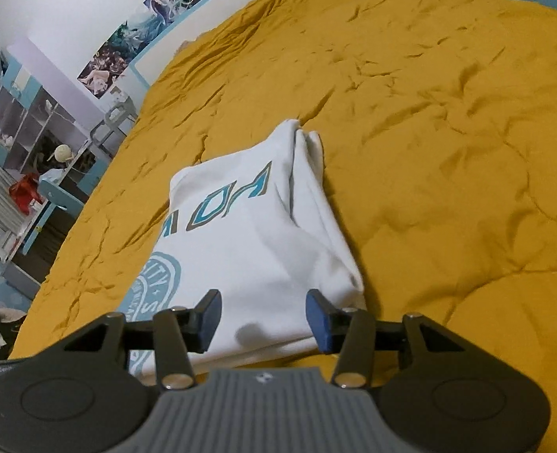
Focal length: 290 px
Estimate how far from the lens the spot at pixel (464, 177) is. -> 18.4 centimetres.
Please tell me the depth of the spot at pixel (304, 108) as seen from the camera. -> 44.4 centimetres.
Check whether the distance from the camera to the spot at pixel (21, 151) is below 100 centimetres. Return a boolean. -> False
what depth is the spot at pixel (196, 415) at -> 4.8 centimetres.
